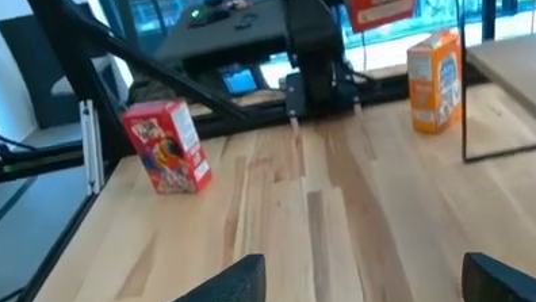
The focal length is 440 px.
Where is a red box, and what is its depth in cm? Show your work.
Position in the image: (159, 121)
Endpoints: (150, 101), (184, 191)
Apparent size = sqrt((184 - 150)^2 + (191 - 101)^2) = 96 px
Actual size ≈ 12.9 cm
Distance from the camera = focal length * actual size / apparent size = 440 * 12.9 / 96 = 59.1 cm
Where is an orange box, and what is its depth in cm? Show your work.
Position in the image: (435, 71)
Endpoints: (433, 33), (438, 132)
Apparent size = sqrt((438 - 433)^2 + (132 - 33)^2) = 99 px
Actual size ≈ 13.3 cm
Distance from the camera = focal length * actual size / apparent size = 440 * 13.3 / 99 = 59.1 cm
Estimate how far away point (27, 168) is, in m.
0.769
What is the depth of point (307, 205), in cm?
54.5
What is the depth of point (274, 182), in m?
0.603
